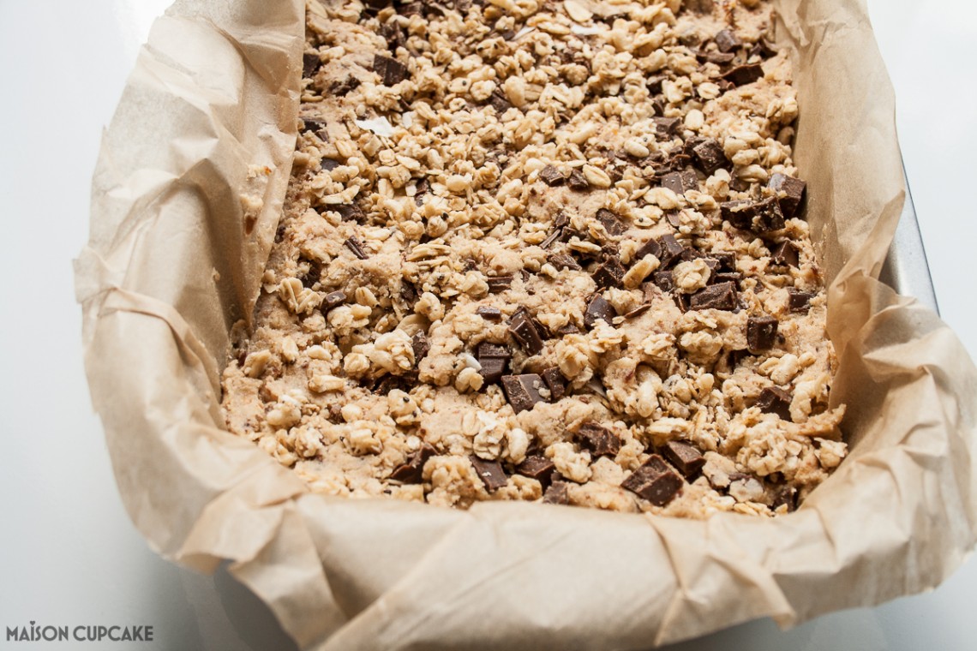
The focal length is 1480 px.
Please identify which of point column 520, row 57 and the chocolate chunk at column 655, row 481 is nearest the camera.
The chocolate chunk at column 655, row 481
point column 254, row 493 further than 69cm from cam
No
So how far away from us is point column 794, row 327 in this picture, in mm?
420mm
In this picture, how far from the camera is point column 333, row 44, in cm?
49.3cm
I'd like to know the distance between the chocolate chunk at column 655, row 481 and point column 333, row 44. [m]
0.199m
